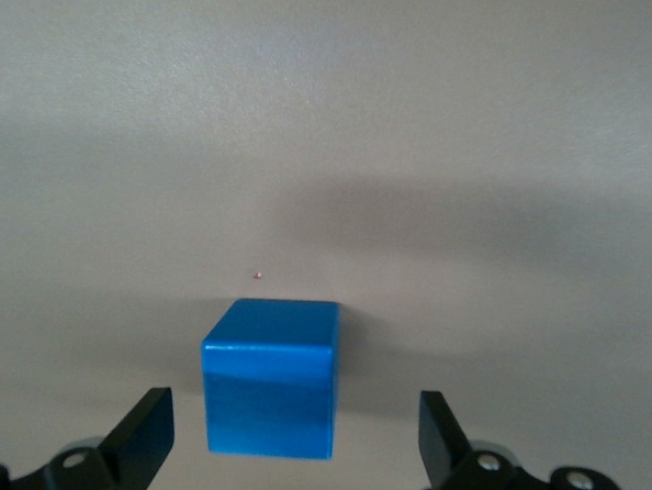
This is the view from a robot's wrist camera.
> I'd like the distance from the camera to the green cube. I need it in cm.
I can't tell, because I don't see any green cube.
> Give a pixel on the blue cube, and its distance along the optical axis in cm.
<270, 394>, 16 cm
